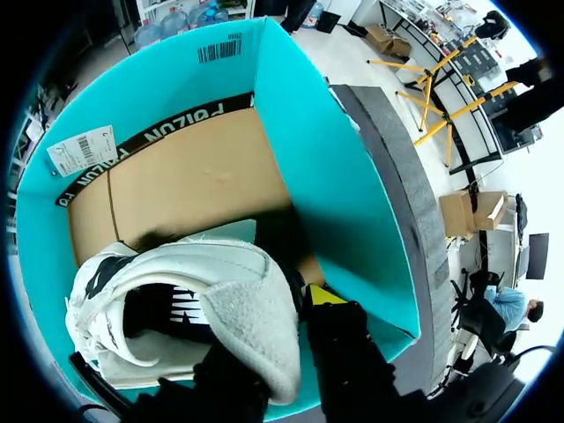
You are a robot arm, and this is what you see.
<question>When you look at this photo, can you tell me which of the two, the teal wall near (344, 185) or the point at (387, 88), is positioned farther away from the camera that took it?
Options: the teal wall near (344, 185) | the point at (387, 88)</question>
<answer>the point at (387, 88)</answer>
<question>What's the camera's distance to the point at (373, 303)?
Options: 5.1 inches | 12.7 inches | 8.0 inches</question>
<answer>5.1 inches</answer>
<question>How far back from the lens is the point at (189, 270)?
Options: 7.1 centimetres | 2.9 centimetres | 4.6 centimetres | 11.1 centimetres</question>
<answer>7.1 centimetres</answer>
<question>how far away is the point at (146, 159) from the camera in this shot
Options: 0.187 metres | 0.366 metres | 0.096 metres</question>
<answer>0.187 metres</answer>
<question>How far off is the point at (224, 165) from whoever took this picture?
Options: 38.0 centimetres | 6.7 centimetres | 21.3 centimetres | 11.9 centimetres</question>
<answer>21.3 centimetres</answer>
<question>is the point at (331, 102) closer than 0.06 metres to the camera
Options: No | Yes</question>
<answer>No</answer>
